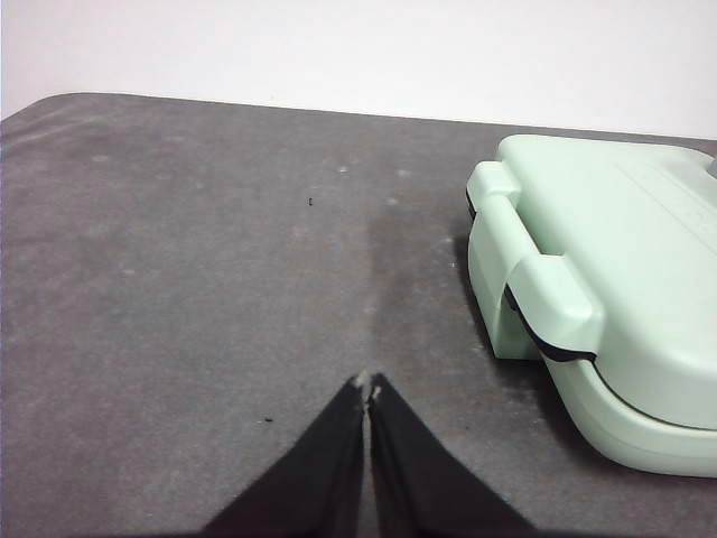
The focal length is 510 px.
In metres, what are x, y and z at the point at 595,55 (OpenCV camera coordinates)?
(0.294, -0.276, 0.658)

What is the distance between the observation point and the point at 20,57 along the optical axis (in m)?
0.640

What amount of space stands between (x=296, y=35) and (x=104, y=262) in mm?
412

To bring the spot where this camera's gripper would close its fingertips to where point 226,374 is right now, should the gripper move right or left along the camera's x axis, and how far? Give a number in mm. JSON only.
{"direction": "left", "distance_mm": 78}

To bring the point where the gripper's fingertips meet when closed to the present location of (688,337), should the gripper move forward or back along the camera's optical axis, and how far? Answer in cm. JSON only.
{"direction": "forward", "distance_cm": 7.5}

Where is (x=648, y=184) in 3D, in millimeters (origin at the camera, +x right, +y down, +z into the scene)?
(175, -53, 319)

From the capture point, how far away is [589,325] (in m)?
0.219

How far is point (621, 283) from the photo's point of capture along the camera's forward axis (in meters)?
0.225

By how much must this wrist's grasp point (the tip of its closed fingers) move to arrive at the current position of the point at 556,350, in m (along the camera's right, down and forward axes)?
(0.084, 0.007, 0.106)

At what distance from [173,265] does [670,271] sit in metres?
0.304

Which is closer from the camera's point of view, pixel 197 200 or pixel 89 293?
pixel 89 293

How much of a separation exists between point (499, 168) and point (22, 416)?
1.020 ft

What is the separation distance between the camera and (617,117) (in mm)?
706

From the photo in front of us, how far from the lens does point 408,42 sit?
645 millimetres

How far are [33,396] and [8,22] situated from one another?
579 millimetres

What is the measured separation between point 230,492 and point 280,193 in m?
0.298

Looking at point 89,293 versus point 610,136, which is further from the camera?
point 610,136

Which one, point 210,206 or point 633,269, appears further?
point 210,206

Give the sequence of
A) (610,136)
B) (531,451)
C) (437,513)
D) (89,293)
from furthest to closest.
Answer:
(610,136)
(89,293)
(531,451)
(437,513)

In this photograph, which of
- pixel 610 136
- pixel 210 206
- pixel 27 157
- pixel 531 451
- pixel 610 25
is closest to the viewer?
pixel 531 451

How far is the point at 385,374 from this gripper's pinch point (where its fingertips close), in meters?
0.170

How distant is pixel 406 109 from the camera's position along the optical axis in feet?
2.274

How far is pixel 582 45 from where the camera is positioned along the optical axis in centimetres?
65.1

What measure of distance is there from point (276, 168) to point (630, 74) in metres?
0.491

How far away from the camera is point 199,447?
0.241 m

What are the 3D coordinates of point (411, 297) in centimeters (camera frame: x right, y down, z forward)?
(3.1, 1.9, 35.1)

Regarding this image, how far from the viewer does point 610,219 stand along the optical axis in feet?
0.903
